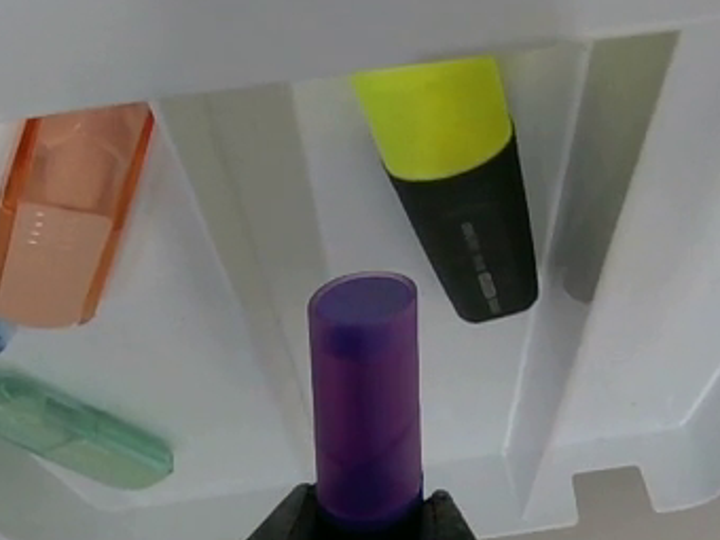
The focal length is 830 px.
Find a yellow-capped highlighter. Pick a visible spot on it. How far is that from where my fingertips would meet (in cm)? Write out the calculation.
Where the fingertips would meet: pixel (371, 503), depth ≈ 14.9 cm
Yellow-capped highlighter: pixel (439, 117), depth ≈ 15.4 cm
Ahead = object depth − fingertip depth = 15.4 − 14.9 = 0.5 cm
Right of the fingertips ≈ 1.2 cm
Down from the fingertips ≈ -7.1 cm
Total distance = √(ahead² + right² + down²) = √(0.5² + 1.2² + (-7.1)²) = 7.2 cm
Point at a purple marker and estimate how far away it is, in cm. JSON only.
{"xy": [365, 316], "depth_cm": 11.0}
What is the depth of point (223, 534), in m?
0.35
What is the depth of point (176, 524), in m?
0.36
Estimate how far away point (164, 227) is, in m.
0.19
